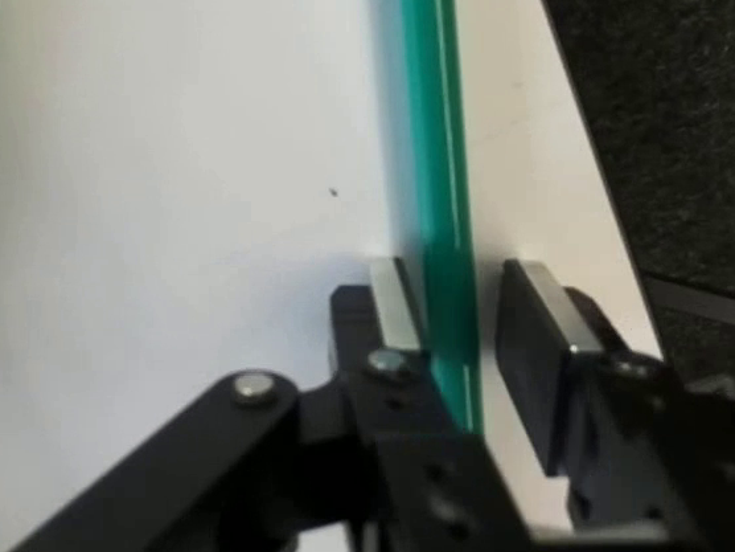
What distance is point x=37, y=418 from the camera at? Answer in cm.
17.5 centimetres, roughly.
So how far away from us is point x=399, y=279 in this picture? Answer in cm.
The camera is 16.2 centimetres from point x=399, y=279.
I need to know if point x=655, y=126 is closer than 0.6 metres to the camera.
no
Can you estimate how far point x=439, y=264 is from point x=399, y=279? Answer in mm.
They're about 9 millimetres apart.
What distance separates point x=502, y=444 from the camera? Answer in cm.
It's roughly 18.6 centimetres from the lens.
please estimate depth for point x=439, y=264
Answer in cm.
16.5 centimetres, roughly.
